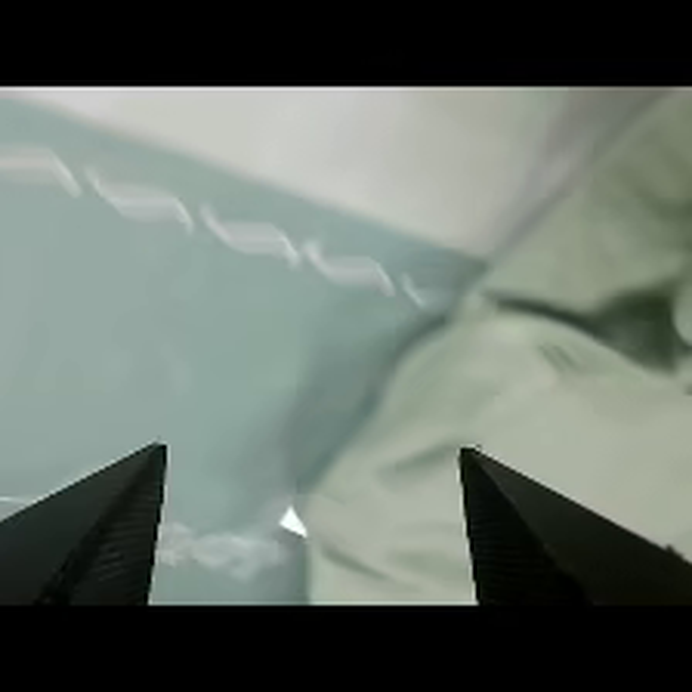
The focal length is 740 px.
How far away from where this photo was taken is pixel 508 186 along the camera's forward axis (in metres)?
0.247

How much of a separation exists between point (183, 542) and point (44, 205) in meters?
0.138

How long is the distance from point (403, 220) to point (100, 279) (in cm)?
10.0

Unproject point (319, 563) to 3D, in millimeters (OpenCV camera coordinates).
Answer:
(-1, 84, 304)

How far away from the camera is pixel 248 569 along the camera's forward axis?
0.302m

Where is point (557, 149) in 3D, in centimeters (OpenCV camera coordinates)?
(7.7, -6.9, 24.5)

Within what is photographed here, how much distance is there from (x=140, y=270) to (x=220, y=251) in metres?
0.026

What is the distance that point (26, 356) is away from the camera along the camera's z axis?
24.2 cm

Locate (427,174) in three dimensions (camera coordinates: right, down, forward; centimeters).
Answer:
(3.4, -5.9, 24.0)

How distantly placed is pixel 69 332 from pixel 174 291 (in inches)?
1.44

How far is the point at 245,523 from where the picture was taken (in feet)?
0.953

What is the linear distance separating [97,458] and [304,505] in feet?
0.264

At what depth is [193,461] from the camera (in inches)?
10.73

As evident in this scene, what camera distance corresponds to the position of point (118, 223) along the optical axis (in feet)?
0.748

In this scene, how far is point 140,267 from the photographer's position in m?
0.235

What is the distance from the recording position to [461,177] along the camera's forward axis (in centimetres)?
24.3

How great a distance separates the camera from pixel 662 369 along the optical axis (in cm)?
28.4

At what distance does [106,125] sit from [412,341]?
12.5cm
